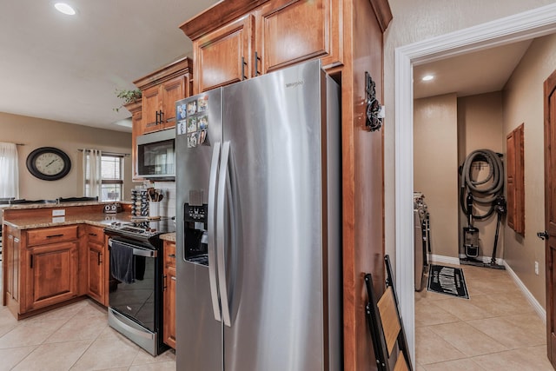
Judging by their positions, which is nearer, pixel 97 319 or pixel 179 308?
pixel 179 308

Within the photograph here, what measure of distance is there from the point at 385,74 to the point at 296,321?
1.60 metres

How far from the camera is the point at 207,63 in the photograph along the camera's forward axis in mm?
1735

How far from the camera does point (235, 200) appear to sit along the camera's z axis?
1270 mm

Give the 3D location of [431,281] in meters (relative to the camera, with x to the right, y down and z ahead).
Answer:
(2.08, 1.29, 3.52)

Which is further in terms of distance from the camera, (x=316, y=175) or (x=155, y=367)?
(x=155, y=367)

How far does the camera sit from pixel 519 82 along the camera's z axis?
3.29 metres

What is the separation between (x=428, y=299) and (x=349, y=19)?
3.04 metres

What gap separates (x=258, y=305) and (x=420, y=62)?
1772mm

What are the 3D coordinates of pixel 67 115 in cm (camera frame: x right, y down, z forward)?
(-460, -152, 569)

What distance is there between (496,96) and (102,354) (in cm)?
611

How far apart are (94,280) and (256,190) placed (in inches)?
104

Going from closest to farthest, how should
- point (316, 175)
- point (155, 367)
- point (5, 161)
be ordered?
point (316, 175), point (155, 367), point (5, 161)

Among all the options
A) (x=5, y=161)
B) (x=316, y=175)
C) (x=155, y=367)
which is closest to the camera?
(x=316, y=175)

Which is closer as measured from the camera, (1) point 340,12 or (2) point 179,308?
(1) point 340,12

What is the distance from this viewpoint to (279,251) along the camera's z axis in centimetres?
114

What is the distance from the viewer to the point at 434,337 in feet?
7.36

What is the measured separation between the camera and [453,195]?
171 inches

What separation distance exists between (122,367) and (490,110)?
19.1 feet

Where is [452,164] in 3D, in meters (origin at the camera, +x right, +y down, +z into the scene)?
(2.90, -0.35, 4.33)

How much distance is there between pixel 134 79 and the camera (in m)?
3.68

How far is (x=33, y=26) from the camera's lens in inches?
95.3

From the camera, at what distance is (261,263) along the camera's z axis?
1.19 m
